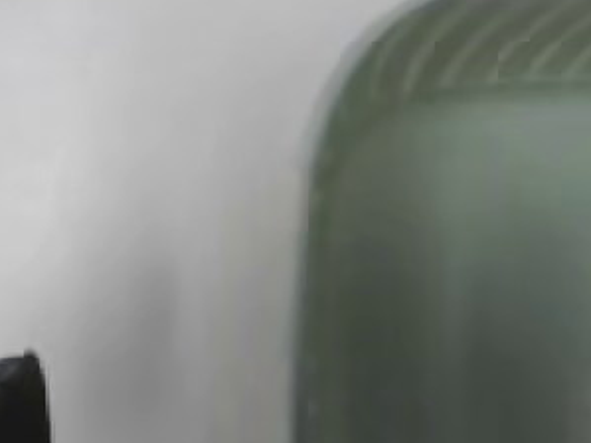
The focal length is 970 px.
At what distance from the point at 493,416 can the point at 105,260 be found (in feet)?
0.308

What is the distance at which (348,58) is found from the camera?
0.721ft

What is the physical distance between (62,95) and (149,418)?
0.239ft

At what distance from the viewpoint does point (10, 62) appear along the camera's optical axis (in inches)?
8.11

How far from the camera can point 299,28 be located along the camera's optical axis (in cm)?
21.3

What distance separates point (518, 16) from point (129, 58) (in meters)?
0.091

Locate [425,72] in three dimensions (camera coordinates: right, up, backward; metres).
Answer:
(0.030, 0.035, -0.223)

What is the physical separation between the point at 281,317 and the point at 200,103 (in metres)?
0.051

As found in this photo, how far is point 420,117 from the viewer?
0.223 meters

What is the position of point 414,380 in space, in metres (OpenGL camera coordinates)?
(0.027, -0.036, -0.224)

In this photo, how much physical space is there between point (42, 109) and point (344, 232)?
0.072 metres

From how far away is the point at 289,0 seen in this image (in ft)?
0.695

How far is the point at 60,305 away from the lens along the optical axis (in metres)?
0.212

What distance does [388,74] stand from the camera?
0.221 m

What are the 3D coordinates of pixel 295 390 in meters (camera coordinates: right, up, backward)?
(0.000, -0.038, -0.222)

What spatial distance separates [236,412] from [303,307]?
2.8 cm

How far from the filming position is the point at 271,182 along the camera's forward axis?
8.49 inches

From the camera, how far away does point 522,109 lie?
8.82 inches
